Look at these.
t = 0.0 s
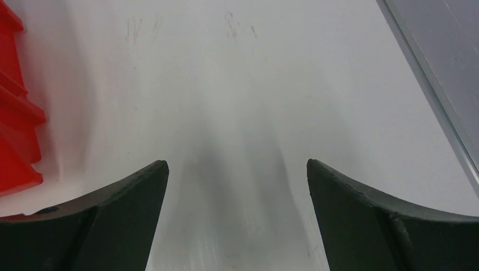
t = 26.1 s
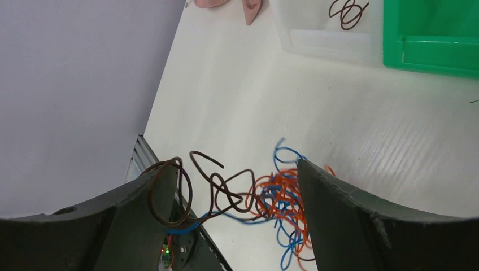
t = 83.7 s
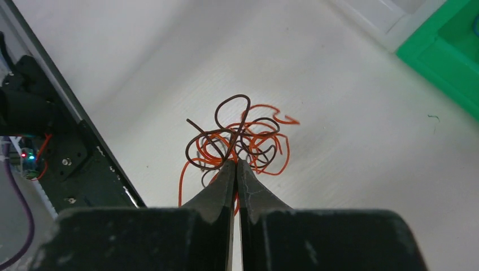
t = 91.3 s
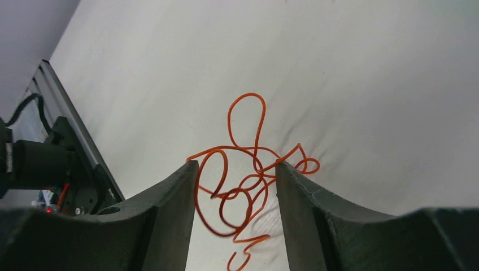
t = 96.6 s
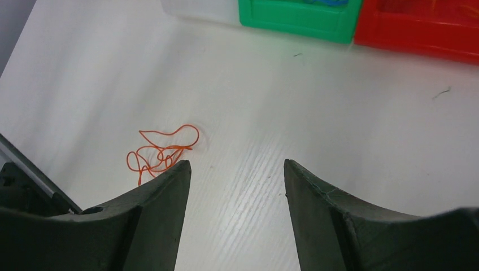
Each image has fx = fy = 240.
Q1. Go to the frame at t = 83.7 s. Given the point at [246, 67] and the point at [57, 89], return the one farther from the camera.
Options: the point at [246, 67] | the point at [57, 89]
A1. the point at [57, 89]

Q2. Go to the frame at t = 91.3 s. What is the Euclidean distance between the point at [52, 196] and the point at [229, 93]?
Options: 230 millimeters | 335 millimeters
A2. 335 millimeters

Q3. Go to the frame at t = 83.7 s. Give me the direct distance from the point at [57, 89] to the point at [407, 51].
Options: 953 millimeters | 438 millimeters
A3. 438 millimeters

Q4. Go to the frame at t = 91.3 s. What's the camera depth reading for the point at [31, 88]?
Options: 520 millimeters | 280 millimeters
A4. 520 millimeters

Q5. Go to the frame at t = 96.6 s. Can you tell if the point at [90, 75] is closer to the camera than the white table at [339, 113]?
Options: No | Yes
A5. No

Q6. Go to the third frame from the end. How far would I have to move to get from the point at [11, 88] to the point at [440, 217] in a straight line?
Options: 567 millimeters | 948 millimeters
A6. 567 millimeters

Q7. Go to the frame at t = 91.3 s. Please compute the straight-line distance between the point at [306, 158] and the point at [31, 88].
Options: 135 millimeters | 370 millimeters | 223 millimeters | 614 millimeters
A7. 614 millimeters

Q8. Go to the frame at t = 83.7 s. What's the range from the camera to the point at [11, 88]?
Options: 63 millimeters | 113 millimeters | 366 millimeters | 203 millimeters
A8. 366 millimeters

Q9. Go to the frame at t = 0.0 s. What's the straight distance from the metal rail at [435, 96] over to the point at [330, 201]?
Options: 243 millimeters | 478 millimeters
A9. 243 millimeters

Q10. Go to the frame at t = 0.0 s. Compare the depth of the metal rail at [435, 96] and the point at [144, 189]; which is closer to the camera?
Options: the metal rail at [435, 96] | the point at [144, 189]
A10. the point at [144, 189]

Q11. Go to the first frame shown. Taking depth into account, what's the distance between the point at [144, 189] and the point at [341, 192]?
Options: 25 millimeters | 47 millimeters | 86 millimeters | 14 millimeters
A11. 86 millimeters

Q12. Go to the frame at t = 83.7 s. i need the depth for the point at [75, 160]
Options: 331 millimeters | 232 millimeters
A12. 331 millimeters

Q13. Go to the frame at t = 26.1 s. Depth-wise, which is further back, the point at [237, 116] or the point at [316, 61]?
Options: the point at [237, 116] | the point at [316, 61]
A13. the point at [237, 116]

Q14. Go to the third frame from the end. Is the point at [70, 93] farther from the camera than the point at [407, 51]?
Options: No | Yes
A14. Yes

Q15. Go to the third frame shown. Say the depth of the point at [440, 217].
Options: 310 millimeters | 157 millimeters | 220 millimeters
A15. 220 millimeters

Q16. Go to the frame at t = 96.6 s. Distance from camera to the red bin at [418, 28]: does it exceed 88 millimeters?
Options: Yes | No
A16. Yes

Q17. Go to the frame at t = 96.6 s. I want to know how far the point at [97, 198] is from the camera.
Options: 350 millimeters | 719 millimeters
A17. 350 millimeters

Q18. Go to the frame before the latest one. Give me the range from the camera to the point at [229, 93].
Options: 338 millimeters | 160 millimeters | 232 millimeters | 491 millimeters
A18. 232 millimeters

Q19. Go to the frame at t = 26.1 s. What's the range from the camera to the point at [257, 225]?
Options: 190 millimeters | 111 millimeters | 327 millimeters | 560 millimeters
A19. 327 millimeters

